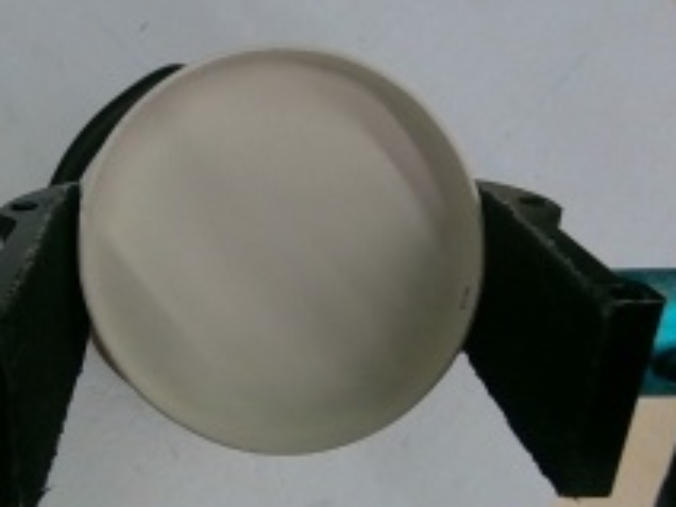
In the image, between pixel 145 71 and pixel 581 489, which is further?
pixel 145 71

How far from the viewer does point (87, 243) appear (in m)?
0.094

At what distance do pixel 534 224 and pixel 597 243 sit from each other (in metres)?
0.252

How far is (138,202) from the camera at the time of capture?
9.8 cm

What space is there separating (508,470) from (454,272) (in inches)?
9.12

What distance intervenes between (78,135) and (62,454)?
0.132 m

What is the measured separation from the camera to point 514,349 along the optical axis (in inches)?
3.90

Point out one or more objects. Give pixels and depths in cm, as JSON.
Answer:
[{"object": "top cup", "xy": [275, 250], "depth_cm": 10.2}]

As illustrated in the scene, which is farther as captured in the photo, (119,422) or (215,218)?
(119,422)

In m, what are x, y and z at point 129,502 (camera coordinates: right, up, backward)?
(-0.085, -0.102, -0.271)

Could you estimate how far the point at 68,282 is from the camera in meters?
0.094

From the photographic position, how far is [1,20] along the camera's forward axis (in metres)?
0.277

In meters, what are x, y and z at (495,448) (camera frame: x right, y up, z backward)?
(0.066, -0.084, -0.311)

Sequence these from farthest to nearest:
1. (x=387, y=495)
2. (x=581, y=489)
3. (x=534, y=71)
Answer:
1. (x=534, y=71)
2. (x=387, y=495)
3. (x=581, y=489)

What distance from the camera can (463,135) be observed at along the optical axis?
1.056 feet

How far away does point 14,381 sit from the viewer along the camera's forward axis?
0.073 m

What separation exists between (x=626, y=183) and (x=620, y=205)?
1.1 cm

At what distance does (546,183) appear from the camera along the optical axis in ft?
1.080
